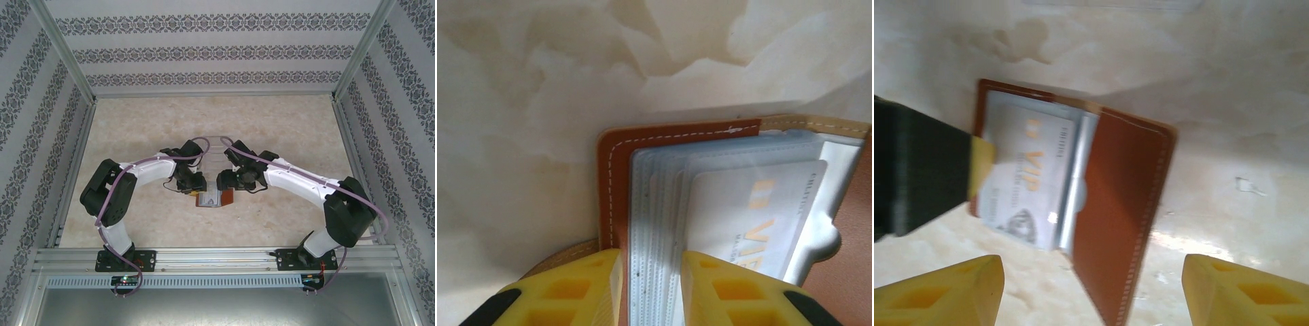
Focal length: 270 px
- Which direction along each gripper axis, and how far, to get the fingertips on the card holder located at (612, 177)?
- Left by 1.2 centimetres / up by 3.3 centimetres / forward by 0.2 centimetres.
- Which direction along each gripper axis, and how far, to get the fingertips on the credit cards located at (749, 217)?
- Right by 3.5 centimetres / up by 1.4 centimetres / forward by 0.8 centimetres.
